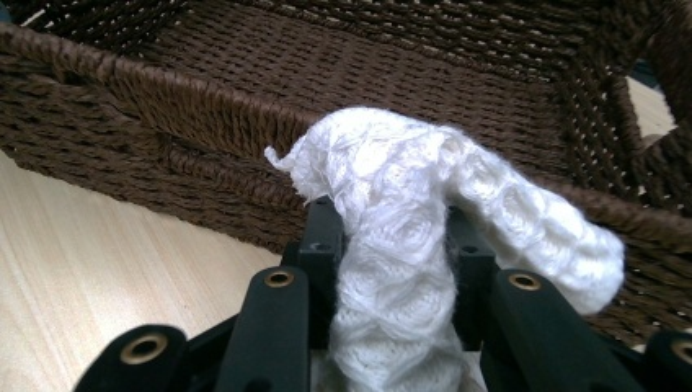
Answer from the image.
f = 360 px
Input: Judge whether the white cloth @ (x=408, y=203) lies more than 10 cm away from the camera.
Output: no
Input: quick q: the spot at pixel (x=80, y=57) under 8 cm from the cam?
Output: no
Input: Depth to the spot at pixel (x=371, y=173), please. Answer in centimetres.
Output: 7.9 cm
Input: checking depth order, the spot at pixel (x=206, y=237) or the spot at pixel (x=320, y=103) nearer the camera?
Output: the spot at pixel (x=206, y=237)
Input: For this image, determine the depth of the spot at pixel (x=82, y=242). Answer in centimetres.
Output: 21.1 cm
